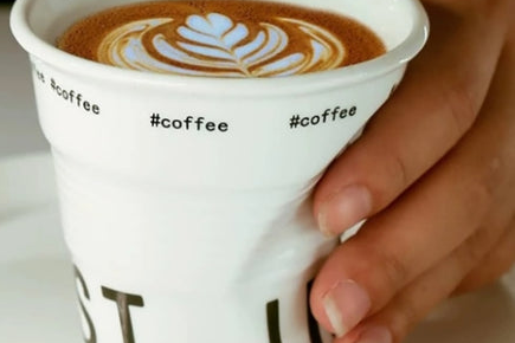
[request] Can you estimate how far the white ceramic cup at column 203, row 176 is from the cup rim at column 223, row 83? Answer in cm. Round it.
[reply] 2 centimetres.
[request] What's the range from the camera to the cup rim?
a) 25 centimetres b) 37 centimetres
[reply] b
